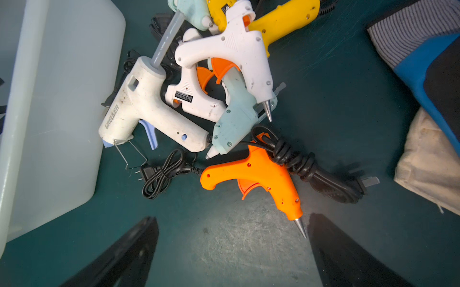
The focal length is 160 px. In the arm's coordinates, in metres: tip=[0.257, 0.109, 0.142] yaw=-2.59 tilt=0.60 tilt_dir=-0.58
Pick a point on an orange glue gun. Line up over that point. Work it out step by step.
Orange glue gun: at (256, 174)
Spot straight below the gripper: (256, 184)
Gap right in the image ≈ 0.002 m
Gap up in the image ≈ 0.014 m
Image right, in the arm's axes = (cos(yaw), sin(yaw)) = (cos(-2.59), sin(-2.59)) = (-0.852, -0.524)
Image up, in the arm's axes = (-sin(yaw), cos(yaw)) = (0.524, -0.852)
Move = gap right × image right + gap up × image up = 0.002 × (-0.852, -0.524) + 0.014 × (0.524, -0.852) = (0.006, -0.013) m
Target = tip + move = (0.257, 0.109) + (0.006, -0.013) = (0.263, 0.096) m
Distance to move = √(0.006² + (-0.013)²) = 0.014 m
Already lined up (within 0.02 m)? 0.014 < 0.02, so yes
